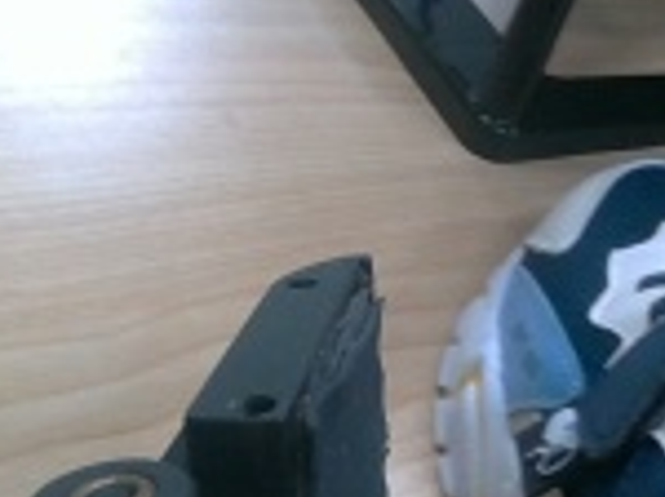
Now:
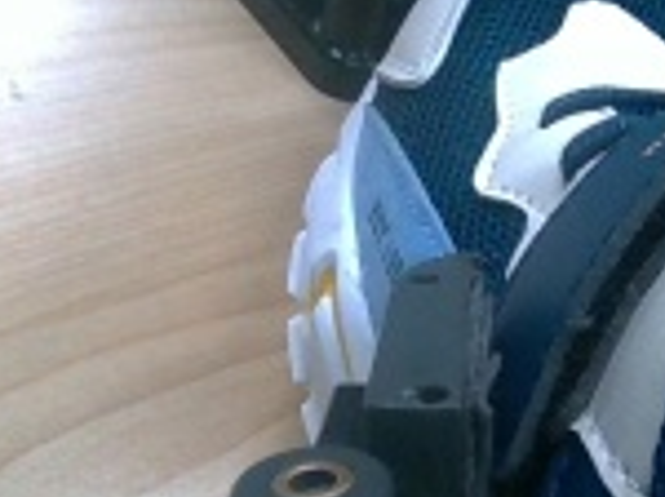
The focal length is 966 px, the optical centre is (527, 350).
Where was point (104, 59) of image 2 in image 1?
[298, 103]
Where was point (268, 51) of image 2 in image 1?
[427, 113]
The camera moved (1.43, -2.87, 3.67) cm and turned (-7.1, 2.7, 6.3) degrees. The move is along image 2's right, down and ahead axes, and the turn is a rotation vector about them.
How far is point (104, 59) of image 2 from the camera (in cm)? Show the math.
Match in image 1: (298, 103)
Lens distortion: small
Corrected for the turn = (298, 103) rotated by (7.1, -2.7, -6.3) degrees = (205, -2)
Disparity in x = 205 − 104 = 101 px
Pixels from centre = 205 − 527 = -322 px
Depth = (focal length × move right − pixels from centre × move ahead) ÷ disparity = (966 × 1.43 − (-322) × 3.67) ÷ 101 = (1381.38 − (-1181.74)) ÷ 101 = 2563.12 ÷ 101 = 25.4 cm
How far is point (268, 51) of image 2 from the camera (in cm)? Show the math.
Match in image 1: (427, 113)
Lens distortion: small
Corrected for the turn = (427, 113) rotated by (7.1, -2.7, -6.3) degrees = (343, -5)
Disparity in x = 343 − 268 = 75 px
Pixels from centre = 343 − 527 = -184 px
Depth = (focal length × move right − pixels from centre × move ahead) ÷ disparity = (966 × 1.43 − (-184) × 3.67) ÷ 75 = (1381.38 − (-675.28)) ÷ 75 = 2056.66 ÷ 75 = 27.4 cm
